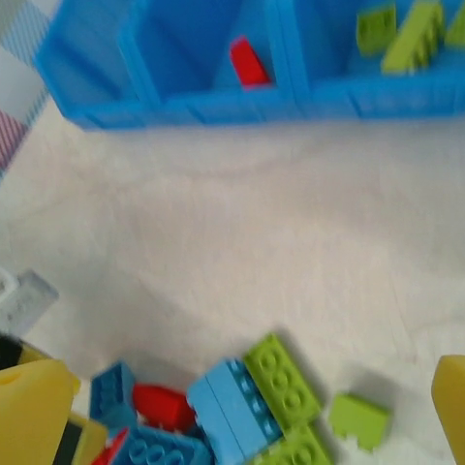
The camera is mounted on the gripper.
1. Tell which is farther away: the red lego at <247, 65> or the small green brick at <357, 417>. Return JSON.
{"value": "red lego"}
2. Determine the physical width of the lime green lego at <293, 402>. Report lengths in centimetres. No need to be exact. Return JSON.
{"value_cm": 3}
3. Longest visible extent of the lime green lego at <293, 402> (centimetres)? No need to be exact. Return JSON.
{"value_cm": 6}
4. How wide is the small green brick at <357, 417>, so I know how far to open the claw (centimetres)? No need to be exact. Return JSON.
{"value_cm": 2}
5. Q: distance between the small green brick at <357, 417> and the lime green lego at <293, 402> (centimetres)? No need to be exact. Return JSON.
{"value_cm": 5}
